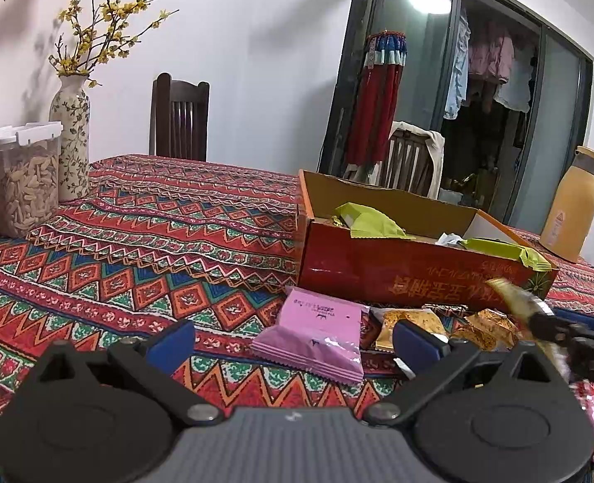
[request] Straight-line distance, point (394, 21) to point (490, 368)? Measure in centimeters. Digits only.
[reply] 233.6
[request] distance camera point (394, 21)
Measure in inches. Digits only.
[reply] 66.6
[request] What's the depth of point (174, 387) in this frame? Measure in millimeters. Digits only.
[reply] 67
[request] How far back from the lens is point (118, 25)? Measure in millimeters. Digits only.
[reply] 374
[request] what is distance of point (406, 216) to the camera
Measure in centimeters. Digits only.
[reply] 48.4
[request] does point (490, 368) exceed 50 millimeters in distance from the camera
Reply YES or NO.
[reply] YES.
